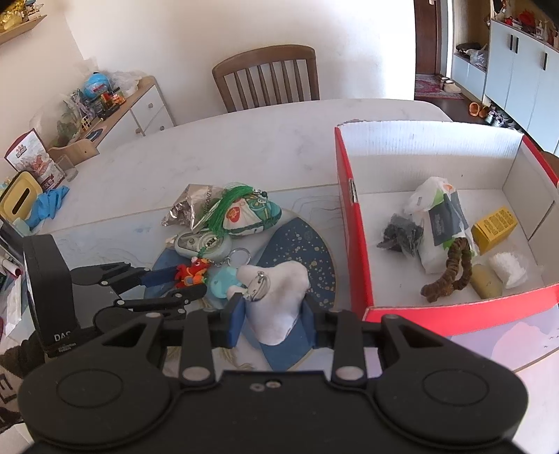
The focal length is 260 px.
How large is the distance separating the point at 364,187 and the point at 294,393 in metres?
0.315

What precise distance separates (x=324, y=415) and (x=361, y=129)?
11.18 inches

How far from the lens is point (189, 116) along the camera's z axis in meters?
1.227

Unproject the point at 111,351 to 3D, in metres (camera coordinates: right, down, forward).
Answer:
(-0.045, 0.032, 0.058)

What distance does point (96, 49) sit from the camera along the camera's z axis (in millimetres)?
818

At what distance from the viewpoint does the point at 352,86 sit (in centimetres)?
108.5

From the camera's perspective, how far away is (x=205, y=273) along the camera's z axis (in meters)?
0.302

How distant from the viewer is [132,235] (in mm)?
392

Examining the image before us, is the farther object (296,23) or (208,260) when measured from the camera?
(296,23)

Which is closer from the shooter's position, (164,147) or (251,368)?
(251,368)

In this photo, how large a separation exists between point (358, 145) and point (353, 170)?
0.119 feet

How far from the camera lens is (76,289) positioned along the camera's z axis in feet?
0.645

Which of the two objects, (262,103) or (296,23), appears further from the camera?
(262,103)

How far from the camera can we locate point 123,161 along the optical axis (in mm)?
573

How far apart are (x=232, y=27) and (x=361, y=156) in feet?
3.436

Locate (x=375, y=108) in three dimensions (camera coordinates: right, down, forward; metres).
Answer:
(0.216, -0.278, 0.474)

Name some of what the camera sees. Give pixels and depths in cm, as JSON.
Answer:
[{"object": "red box", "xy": [360, 244], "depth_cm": 17.2}, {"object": "white plush toy", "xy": [276, 300], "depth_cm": 13.5}, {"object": "wooden chair", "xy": [269, 80], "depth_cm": 103.6}]

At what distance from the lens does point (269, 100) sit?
3.652 feet
